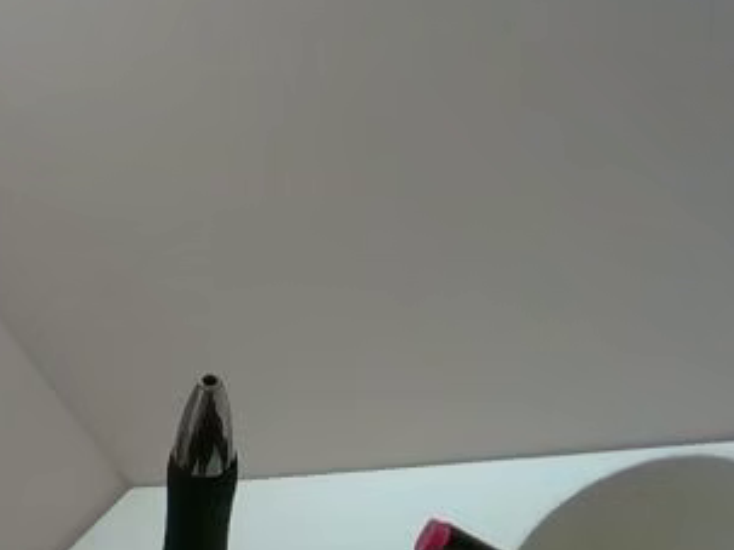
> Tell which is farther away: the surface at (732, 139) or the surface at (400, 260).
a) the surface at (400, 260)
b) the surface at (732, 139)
a
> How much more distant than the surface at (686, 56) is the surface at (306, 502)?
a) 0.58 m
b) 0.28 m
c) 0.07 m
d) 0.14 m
b
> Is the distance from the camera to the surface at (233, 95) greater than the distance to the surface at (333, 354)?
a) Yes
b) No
b
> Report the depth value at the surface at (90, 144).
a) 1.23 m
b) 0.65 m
b
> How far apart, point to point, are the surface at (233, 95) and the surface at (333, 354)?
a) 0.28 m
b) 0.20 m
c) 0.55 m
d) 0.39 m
b
